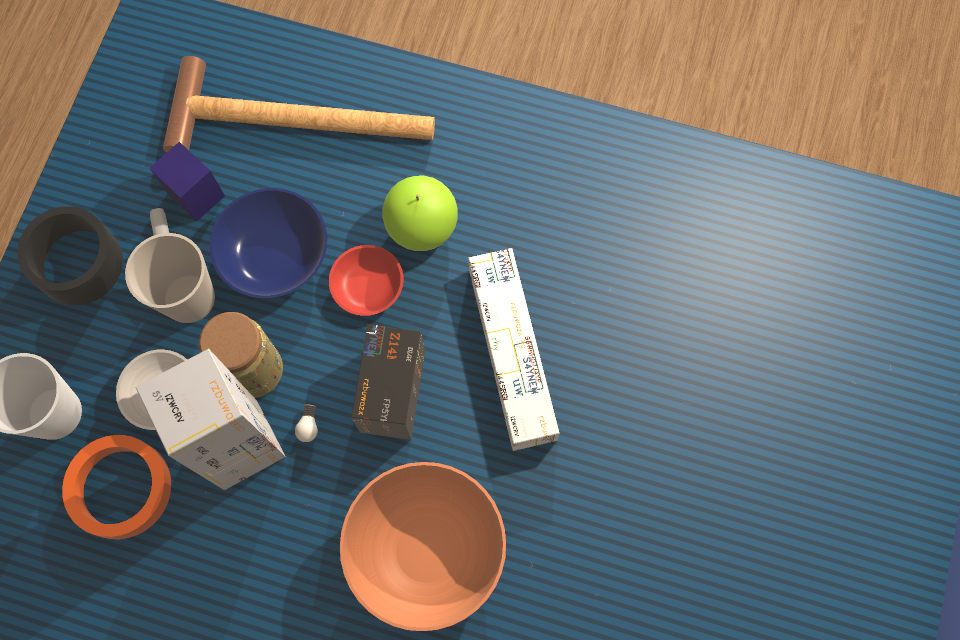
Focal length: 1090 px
### Work out how far the block at (x=187, y=181) is from the jar at (x=243, y=351). Use centimeters. Answer in a sentence.
The estimated distance from the jar at (x=243, y=351) to the block at (x=187, y=181) is 21.7 cm.

### Tell me the distance between the camera and the block at (x=187, y=181). Use centimeters. Answer in a sentence.
The block at (x=187, y=181) has a depth from the camera of 111.9 cm.

### distance from camera to pixel (x=646, y=353)? Use centimeters. Answer in a sentence.
Pixel (x=646, y=353) has a depth from the camera of 112.6 cm.

### Work out how far the box at (x=388, y=382) is from the camera's viewpoint. Use centimeters. Answer in a sentence.
Judging by eye, the box at (x=388, y=382) is 104.2 cm from the camera.

### how far apart the box at (x=388, y=382) and the bowl at (x=268, y=243)
Use centimeters. Answer in a sentence.
In the real scene, the box at (x=388, y=382) and the bowl at (x=268, y=243) are separated by 23.2 cm, point to point.

### For pixel (x=360, y=590) and the bowl at (x=268, y=243), which is farther from the camera? Answer in a sentence.
Depth comparison of pixel (x=360, y=590) and the bowl at (x=268, y=243): the farther is the bowl at (x=268, y=243).

### how far is pixel (x=534, y=201) from pixel (x=360, y=590) in real life
Use centimeters. Answer in a sentence.
Measured point to point, pixel (x=360, y=590) and pixel (x=534, y=201) are 44.8 cm apart.

